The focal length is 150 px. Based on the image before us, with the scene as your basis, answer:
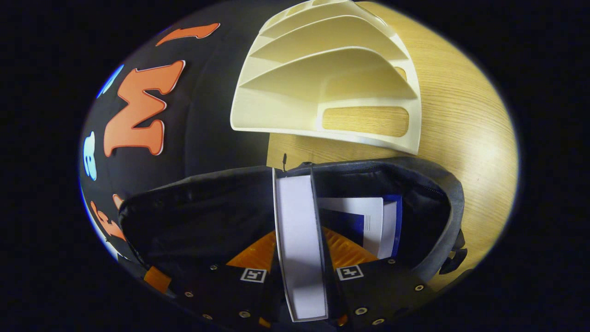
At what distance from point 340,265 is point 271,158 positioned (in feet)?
1.787

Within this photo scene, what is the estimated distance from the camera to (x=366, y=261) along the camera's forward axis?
0.071 m

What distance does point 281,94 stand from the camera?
256mm

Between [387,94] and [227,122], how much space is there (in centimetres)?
50.8

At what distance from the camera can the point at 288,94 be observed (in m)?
0.253

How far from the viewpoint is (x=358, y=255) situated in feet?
0.265

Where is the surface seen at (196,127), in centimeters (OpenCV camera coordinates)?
(-34.3, -16.2, 40.5)

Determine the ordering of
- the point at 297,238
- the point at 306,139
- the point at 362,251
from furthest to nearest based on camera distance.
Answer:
the point at 306,139, the point at 297,238, the point at 362,251

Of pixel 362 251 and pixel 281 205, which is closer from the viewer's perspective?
pixel 362 251

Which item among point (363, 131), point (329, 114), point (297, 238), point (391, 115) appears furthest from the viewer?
point (329, 114)

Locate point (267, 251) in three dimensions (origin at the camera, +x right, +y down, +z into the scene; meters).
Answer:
(-0.023, 0.074, 0.099)

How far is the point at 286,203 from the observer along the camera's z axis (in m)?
0.120

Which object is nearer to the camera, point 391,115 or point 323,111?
point 391,115

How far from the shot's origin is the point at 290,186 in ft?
0.410

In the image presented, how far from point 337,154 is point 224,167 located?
0.426 metres

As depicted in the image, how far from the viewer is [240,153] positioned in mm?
549

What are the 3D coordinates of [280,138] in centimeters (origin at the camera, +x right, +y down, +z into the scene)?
(-5.8, -12.7, 52.3)

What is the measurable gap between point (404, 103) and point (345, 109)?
0.382 feet

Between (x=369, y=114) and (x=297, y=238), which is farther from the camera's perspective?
(x=369, y=114)

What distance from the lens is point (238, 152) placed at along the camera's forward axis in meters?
0.543

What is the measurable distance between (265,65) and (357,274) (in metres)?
0.356

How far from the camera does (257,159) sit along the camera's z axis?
0.595 metres

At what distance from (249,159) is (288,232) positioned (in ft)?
1.676
